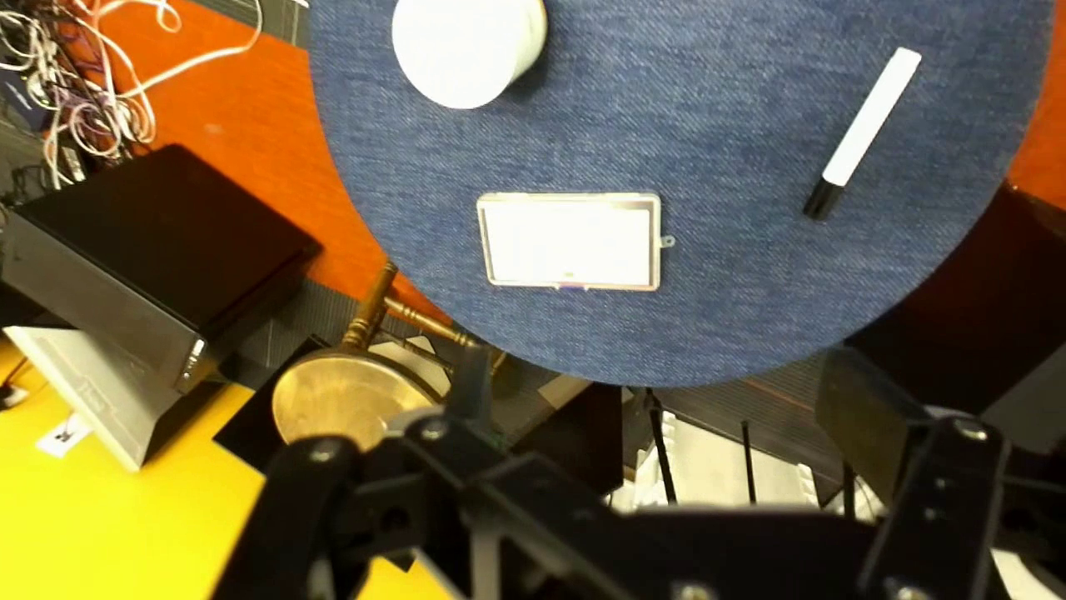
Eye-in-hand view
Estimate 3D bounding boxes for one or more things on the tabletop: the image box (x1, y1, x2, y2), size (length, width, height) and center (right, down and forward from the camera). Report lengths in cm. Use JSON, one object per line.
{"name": "white marker", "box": [804, 48, 921, 220], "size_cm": [13.5, 2.2, 1.6], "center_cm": [25.7, -12.9, 48.4]}

